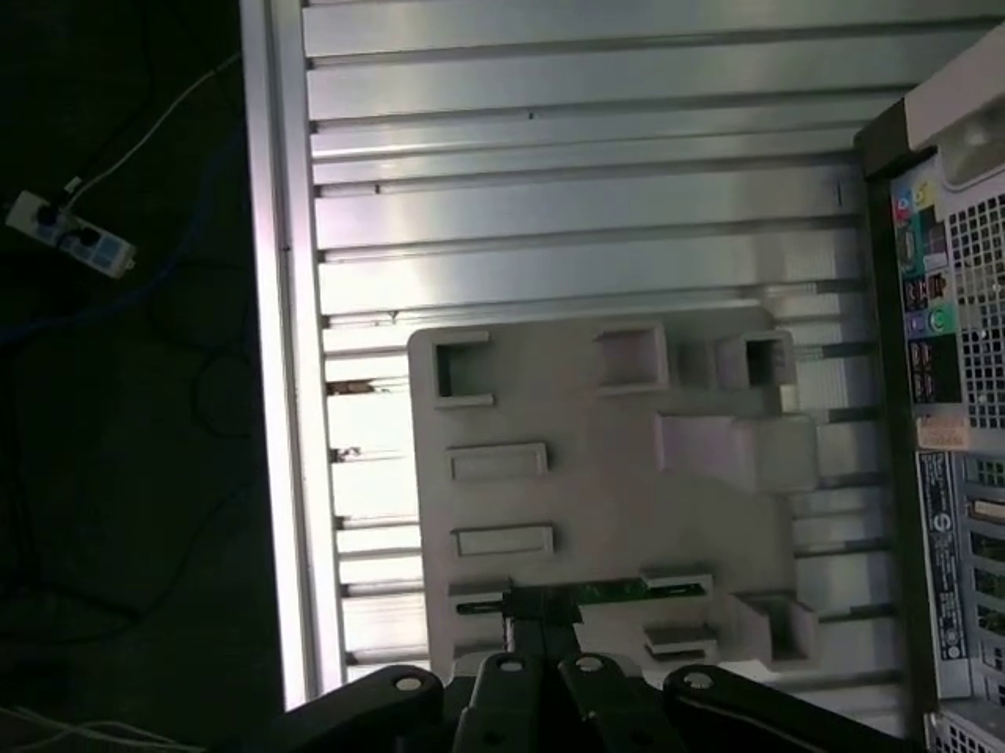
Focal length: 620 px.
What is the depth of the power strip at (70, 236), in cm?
117.3
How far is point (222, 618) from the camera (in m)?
1.17
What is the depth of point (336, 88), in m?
0.37
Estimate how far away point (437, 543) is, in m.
0.36
